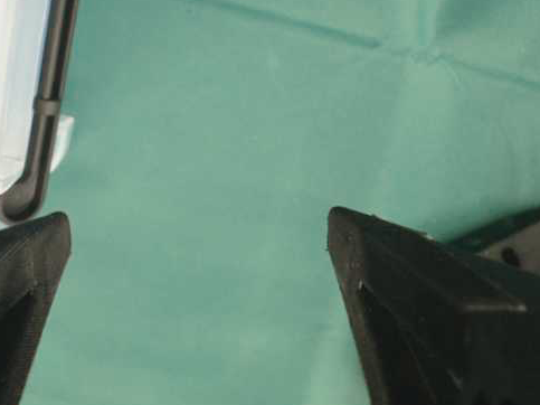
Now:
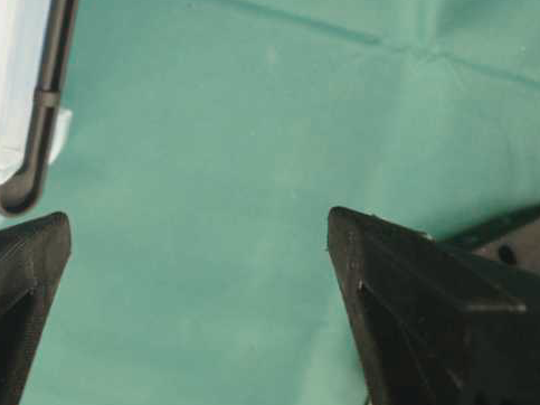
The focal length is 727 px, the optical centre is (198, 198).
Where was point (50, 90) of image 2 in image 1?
[51, 98]
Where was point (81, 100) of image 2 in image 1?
[82, 107]
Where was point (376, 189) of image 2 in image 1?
[378, 192]
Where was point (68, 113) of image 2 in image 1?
[70, 121]
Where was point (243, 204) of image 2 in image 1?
[245, 208]
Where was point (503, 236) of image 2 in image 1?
[506, 238]
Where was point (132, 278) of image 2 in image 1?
[135, 283]
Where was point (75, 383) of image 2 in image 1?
[80, 389]
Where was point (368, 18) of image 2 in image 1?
[367, 21]
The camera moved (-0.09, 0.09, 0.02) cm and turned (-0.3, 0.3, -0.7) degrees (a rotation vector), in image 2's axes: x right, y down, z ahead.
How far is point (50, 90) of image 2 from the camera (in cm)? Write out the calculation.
In image 1: (51, 98)
Lens distortion: small
Corrected for the turn = (51, 98) rotated by (0.3, -0.3, 0.7) degrees = (48, 92)
Shift in x = 48 - 50 = -2 px, too small to triangulate
Estimated depth ≈ 25.9 cm
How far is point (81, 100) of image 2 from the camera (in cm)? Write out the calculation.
In image 1: (82, 107)
Lens distortion: small
Corrected for the turn = (82, 107) rotated by (0.3, -0.3, 0.7) degrees = (79, 102)
Shift in x = 79 - 81 = -2 px, too small to triangulate
Estimated depth ≈ 36.8 cm
